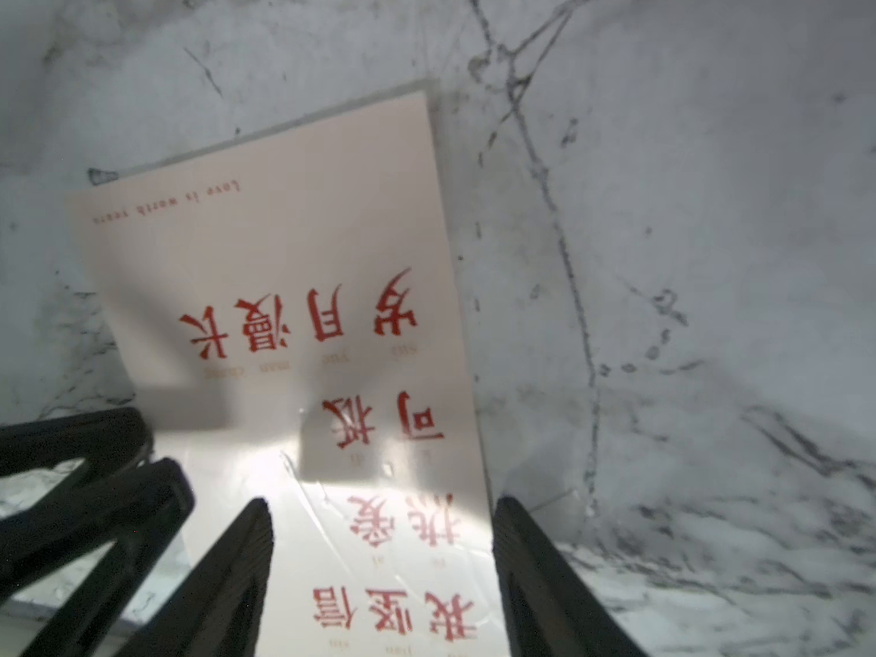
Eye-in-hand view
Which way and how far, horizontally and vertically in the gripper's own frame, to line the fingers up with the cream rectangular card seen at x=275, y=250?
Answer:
left by 2.8 cm, then up by 5.6 cm
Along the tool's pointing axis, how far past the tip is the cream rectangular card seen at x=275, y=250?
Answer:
3.0 cm
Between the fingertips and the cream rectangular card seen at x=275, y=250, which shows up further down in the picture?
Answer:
the fingertips
